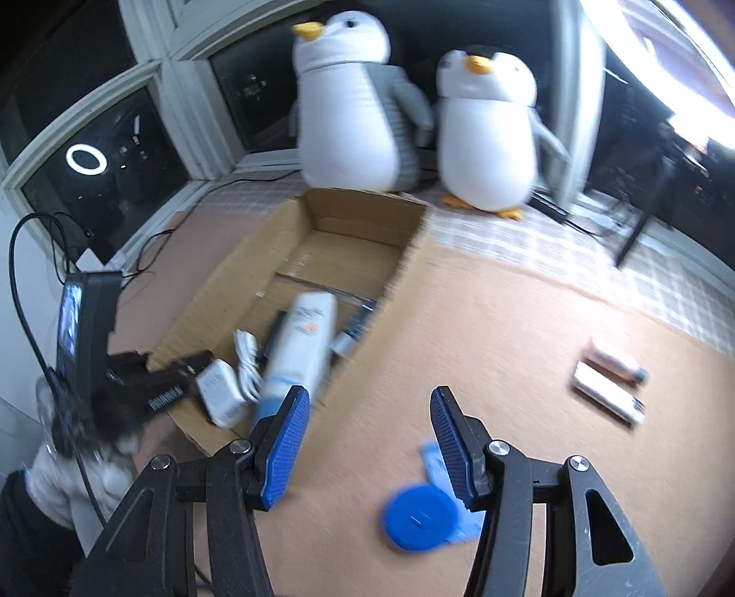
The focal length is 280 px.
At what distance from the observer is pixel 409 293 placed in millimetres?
231

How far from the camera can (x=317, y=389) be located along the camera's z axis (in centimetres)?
19.7

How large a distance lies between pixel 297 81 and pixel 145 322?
0.477 m

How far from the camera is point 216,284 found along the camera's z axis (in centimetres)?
24.6

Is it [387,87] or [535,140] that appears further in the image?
[387,87]

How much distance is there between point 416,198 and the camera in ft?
1.181

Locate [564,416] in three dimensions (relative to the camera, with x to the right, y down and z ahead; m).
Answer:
(0.154, 0.077, 0.175)

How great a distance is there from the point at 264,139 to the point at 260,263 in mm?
434

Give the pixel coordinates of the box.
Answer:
(404, 294)

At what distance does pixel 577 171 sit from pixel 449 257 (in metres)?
0.233

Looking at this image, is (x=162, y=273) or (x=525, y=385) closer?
(x=525, y=385)

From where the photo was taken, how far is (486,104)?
21.1 centimetres

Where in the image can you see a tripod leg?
[643,221]

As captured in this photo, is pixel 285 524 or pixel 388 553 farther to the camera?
pixel 285 524

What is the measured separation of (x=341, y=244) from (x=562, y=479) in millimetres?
299

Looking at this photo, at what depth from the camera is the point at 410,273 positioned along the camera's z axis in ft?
0.711

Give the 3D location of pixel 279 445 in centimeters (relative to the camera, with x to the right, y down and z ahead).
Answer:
(-2.7, 3.9, 7.9)

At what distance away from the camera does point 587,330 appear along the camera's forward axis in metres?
0.209

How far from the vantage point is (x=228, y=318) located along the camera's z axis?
0.268 m
